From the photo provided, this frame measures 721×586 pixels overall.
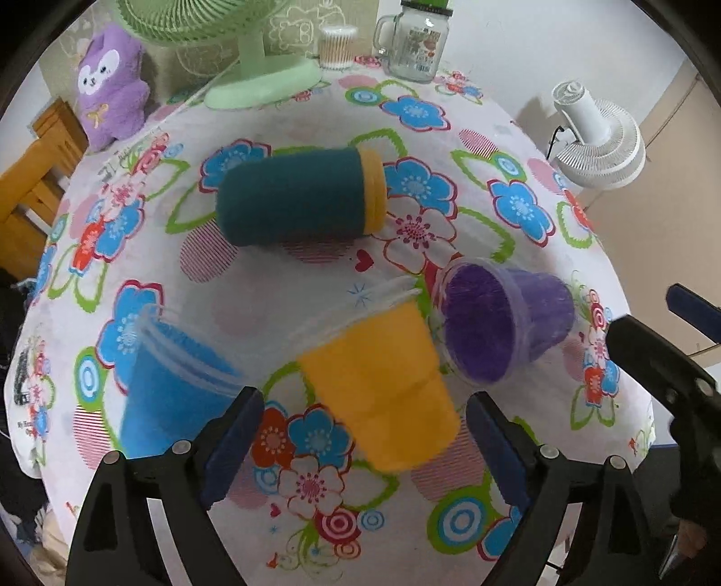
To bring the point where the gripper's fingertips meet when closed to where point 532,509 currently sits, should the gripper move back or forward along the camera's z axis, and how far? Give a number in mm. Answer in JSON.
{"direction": "back", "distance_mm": 85}

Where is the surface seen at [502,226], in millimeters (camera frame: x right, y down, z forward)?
(127, -80, 221)

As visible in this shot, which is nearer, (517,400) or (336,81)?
(517,400)

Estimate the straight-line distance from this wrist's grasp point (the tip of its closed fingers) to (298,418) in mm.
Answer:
57

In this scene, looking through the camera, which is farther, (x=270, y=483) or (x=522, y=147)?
(x=522, y=147)

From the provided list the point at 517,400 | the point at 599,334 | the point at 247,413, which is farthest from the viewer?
the point at 599,334

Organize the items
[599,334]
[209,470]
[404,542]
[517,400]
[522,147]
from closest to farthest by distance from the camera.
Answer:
[209,470] → [404,542] → [517,400] → [599,334] → [522,147]

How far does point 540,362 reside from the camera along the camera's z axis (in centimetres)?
18.4

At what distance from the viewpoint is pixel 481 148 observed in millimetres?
257

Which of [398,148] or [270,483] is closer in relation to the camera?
[270,483]

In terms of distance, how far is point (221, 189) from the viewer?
15.0cm

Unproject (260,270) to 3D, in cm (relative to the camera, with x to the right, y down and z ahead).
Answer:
(-7.3, -3.1, 18.7)

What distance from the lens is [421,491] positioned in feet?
0.49

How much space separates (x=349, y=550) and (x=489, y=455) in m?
0.12

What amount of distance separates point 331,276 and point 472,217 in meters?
0.14

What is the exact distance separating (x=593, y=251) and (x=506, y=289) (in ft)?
0.78

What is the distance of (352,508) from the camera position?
14.4 centimetres

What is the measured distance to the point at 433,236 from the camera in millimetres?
209

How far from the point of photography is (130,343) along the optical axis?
6.26 inches

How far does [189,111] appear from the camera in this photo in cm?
25.3

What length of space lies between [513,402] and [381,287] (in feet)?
0.42

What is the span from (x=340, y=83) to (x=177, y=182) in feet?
0.83

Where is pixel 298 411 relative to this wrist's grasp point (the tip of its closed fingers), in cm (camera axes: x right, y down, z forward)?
(-4.0, 2.5, 3.0)

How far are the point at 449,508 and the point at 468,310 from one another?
13.4 centimetres

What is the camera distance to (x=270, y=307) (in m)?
0.18

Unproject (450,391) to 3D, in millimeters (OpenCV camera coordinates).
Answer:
(58, 51, 172)

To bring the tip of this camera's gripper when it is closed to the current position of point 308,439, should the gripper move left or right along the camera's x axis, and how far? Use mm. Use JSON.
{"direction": "left", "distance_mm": 33}
